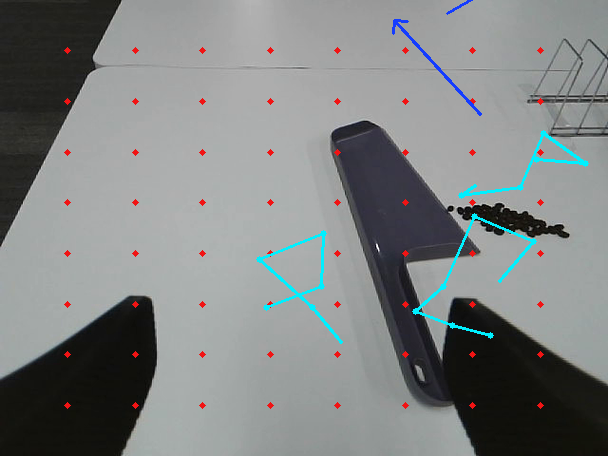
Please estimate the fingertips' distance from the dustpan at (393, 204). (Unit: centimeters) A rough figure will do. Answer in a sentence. The straight-line distance between the gripper tips and the dustpan at (393, 204) is 29 centimeters.
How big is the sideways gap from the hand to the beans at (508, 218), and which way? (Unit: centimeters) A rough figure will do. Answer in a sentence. To line the gripper up with the beans at (508, 218), it needs to move 18 centimeters right.
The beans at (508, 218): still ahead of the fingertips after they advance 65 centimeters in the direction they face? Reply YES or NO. NO
